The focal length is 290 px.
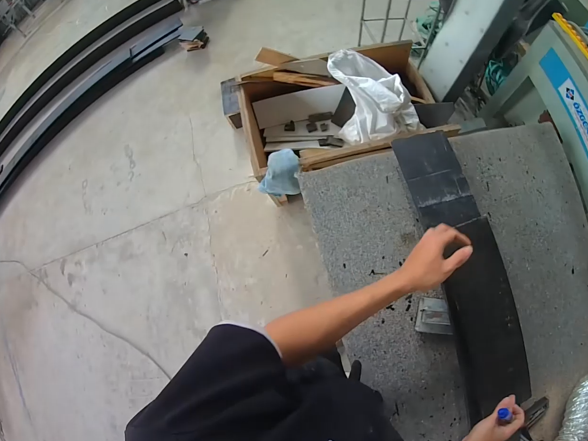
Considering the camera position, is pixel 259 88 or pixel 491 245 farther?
pixel 259 88

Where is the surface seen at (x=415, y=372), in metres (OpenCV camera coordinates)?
(0.298, 0.374, 0.602)

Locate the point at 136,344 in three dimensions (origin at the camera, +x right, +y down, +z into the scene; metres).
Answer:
(-0.952, 0.727, 1.445)

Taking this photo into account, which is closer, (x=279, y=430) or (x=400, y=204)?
(x=279, y=430)

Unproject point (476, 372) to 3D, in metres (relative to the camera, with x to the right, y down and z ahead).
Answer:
(0.393, 0.327, 0.477)

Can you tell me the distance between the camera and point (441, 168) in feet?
2.046

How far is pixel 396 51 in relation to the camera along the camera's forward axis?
3.733 ft

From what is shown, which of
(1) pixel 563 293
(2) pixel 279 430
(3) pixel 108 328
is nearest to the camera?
(2) pixel 279 430

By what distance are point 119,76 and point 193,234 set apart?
167.9cm

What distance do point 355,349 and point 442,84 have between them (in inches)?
46.65

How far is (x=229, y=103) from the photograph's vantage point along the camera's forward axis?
149.0 centimetres

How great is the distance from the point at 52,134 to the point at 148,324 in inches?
92.55

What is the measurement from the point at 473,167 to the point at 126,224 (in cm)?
181.5

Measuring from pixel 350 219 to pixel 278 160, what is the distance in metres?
0.438

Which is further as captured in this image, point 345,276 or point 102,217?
point 102,217

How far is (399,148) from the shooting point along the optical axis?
0.659 metres

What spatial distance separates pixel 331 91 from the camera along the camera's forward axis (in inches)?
47.07

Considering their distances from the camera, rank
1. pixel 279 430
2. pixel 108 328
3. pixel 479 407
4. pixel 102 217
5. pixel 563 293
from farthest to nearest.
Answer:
pixel 102 217, pixel 108 328, pixel 563 293, pixel 479 407, pixel 279 430

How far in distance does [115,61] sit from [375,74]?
206.7 centimetres

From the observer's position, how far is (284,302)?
137.3cm

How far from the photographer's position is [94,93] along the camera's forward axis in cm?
199.2

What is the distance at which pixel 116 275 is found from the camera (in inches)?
61.60

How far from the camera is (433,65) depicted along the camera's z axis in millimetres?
1091
